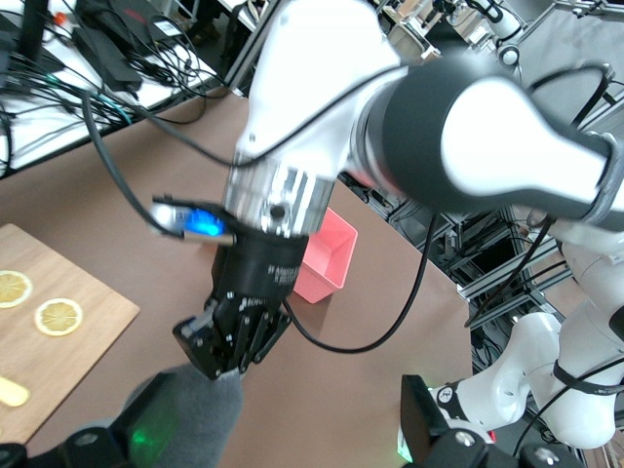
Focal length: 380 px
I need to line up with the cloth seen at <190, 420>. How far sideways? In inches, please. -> Left: 4.0in.
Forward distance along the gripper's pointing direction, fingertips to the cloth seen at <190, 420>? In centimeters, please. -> About 16.2cm.
